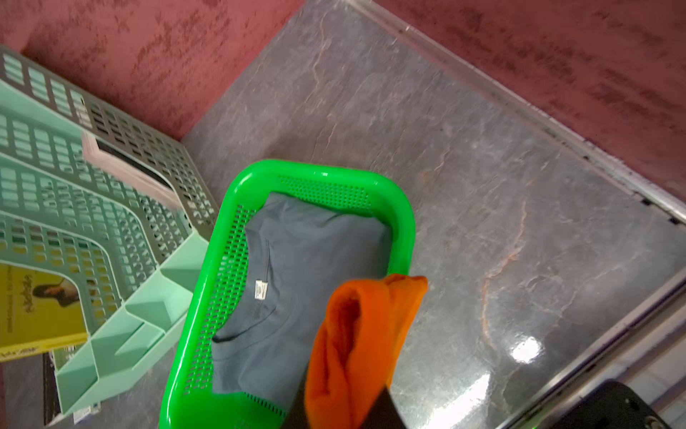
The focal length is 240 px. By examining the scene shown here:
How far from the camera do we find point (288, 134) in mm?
460

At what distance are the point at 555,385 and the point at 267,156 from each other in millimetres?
512

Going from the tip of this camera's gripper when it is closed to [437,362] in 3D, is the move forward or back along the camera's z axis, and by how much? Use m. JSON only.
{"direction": "forward", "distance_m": 0.211}

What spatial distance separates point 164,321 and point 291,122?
39.5cm

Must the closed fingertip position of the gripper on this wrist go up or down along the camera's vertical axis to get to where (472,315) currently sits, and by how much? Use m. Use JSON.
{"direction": "down", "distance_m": 0.074}

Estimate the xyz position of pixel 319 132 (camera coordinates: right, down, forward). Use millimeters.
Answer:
(-36, -133, 440)

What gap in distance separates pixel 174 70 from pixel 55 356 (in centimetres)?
51.3

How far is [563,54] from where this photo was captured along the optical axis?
297 mm

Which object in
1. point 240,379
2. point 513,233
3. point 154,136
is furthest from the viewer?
point 154,136

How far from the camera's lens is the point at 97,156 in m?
0.322

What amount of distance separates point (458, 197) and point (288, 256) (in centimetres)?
26.7

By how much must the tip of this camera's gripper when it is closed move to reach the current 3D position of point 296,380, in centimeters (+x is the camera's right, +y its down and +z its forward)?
(-6.0, 17.2, 24.4)

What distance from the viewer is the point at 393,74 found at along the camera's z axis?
0.420m

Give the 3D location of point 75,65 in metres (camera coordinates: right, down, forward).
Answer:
(-0.429, -0.221, 0.391)

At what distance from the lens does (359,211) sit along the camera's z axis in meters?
0.361

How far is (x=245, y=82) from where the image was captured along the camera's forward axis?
52.9cm

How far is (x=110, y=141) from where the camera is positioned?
34.6 centimetres

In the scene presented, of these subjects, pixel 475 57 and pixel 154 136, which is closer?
pixel 475 57

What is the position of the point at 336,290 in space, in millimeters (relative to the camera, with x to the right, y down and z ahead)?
(-1, 29, 94)

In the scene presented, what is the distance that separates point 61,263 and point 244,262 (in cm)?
34.2

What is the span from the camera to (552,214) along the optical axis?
0.305 meters

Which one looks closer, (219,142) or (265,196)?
(265,196)

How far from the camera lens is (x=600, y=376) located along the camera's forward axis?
260 millimetres

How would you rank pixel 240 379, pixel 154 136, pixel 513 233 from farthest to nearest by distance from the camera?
1. pixel 154 136
2. pixel 240 379
3. pixel 513 233

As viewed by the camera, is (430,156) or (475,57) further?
(475,57)

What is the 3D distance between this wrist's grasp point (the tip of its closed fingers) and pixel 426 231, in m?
0.282

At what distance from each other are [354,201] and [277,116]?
257 millimetres
